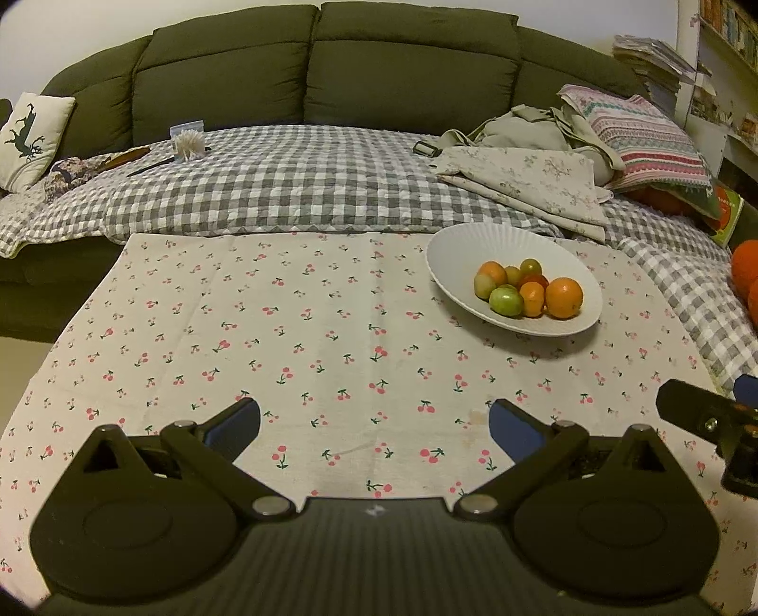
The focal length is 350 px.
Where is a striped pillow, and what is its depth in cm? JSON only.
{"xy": [654, 146], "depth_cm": 51.0}
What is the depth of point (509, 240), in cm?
44.1
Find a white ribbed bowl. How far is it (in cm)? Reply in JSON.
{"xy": [456, 251], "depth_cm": 41.7}
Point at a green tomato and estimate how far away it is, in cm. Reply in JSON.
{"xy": [506, 302], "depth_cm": 32.7}
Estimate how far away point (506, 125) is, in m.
0.719
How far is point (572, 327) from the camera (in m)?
0.310
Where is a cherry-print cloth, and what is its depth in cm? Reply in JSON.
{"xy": [372, 379], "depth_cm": 30.0}
